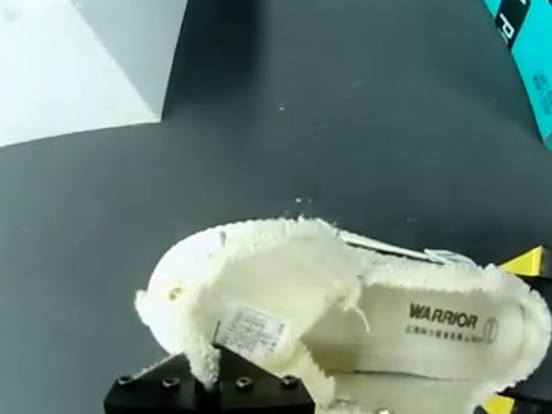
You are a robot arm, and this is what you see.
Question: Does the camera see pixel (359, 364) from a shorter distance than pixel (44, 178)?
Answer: yes

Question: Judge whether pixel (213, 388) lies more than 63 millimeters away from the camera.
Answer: yes

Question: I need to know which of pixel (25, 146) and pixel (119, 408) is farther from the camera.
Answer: pixel (25, 146)

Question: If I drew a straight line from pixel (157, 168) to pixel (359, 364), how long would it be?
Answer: 201 millimeters

